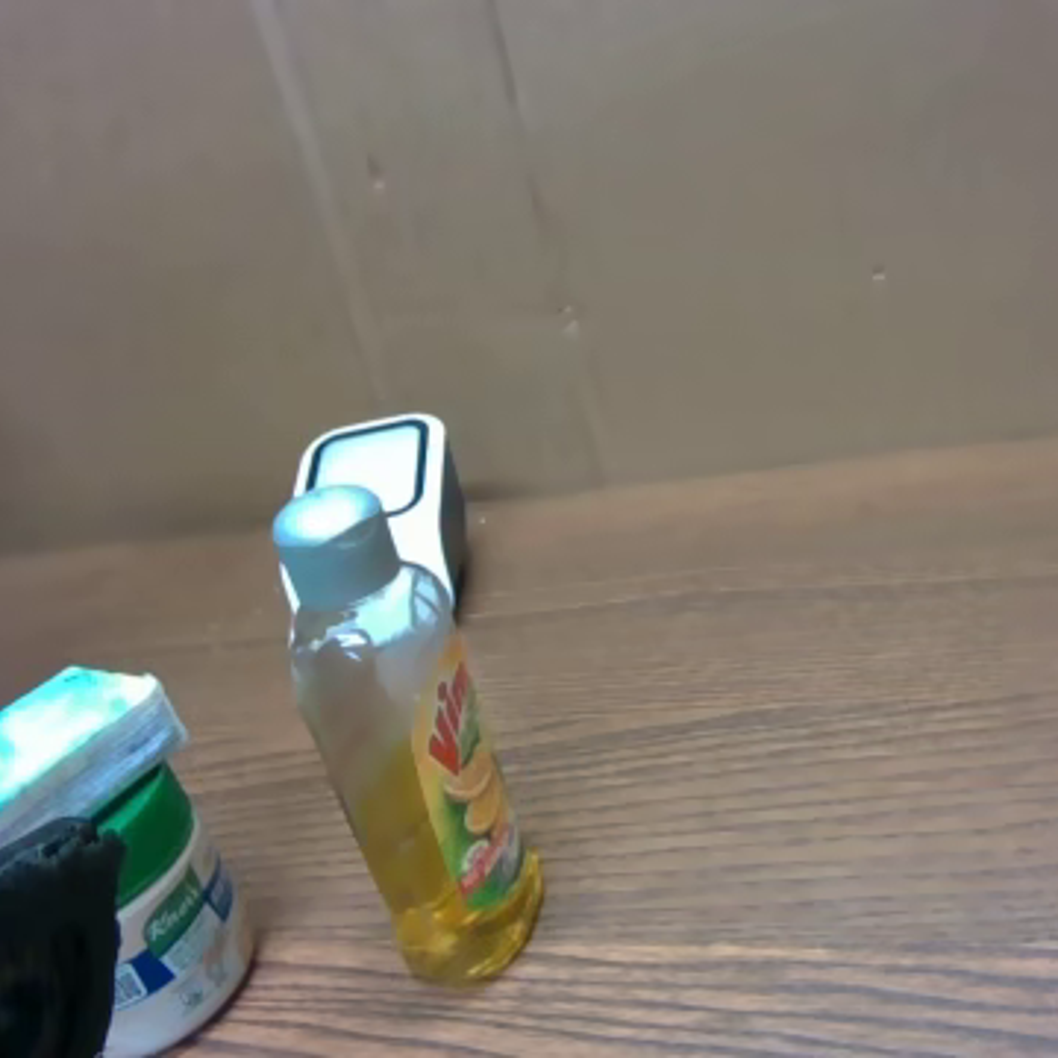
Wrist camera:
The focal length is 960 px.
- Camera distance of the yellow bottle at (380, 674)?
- About 0.268 metres.
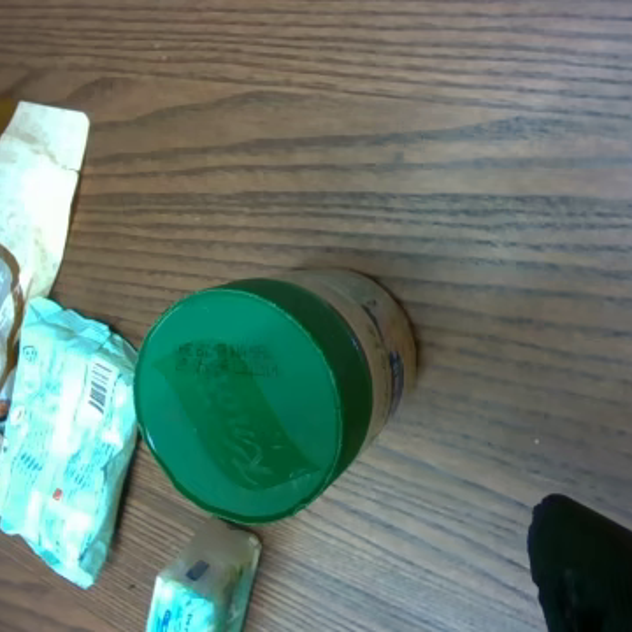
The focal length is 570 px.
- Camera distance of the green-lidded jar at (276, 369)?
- About 0.147 metres.
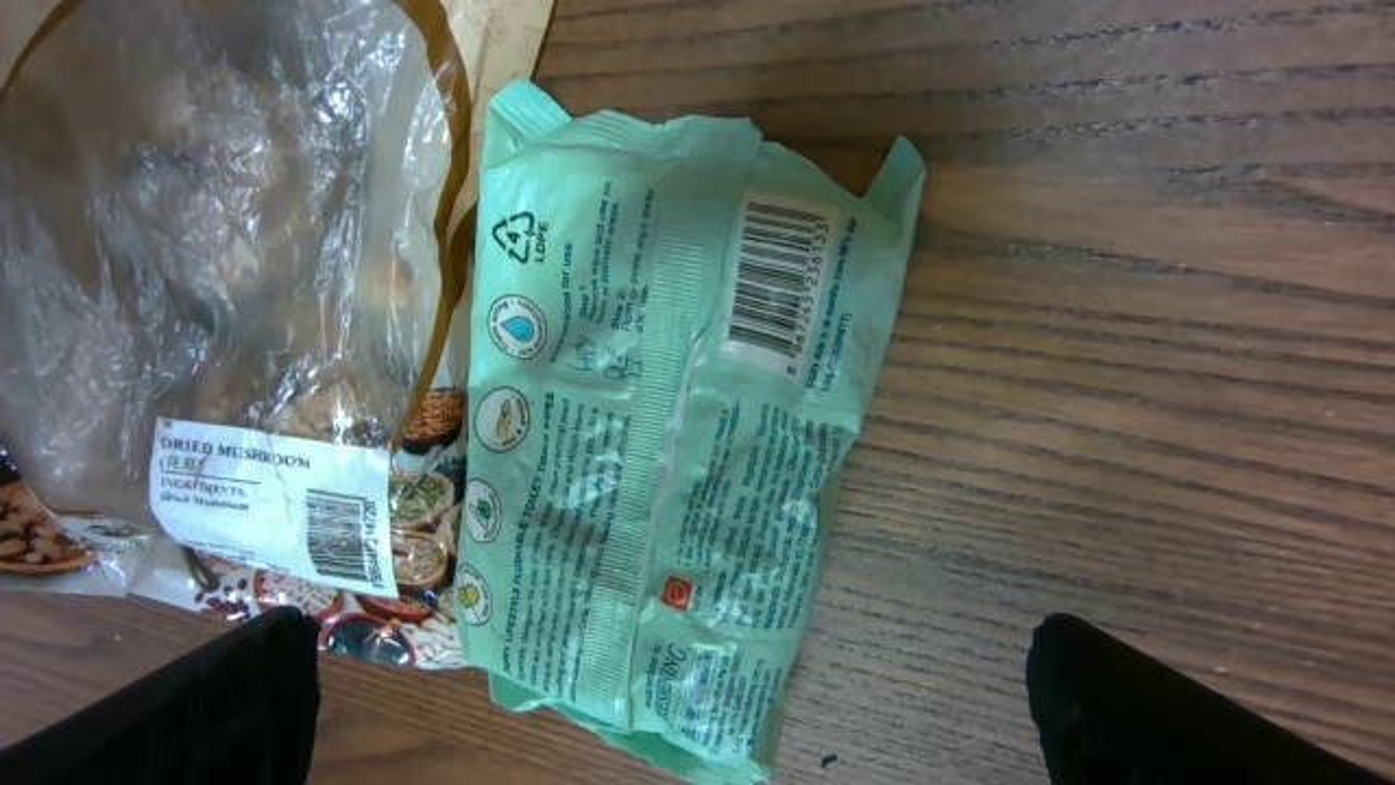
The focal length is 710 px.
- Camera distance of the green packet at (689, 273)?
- About 0.119 metres.
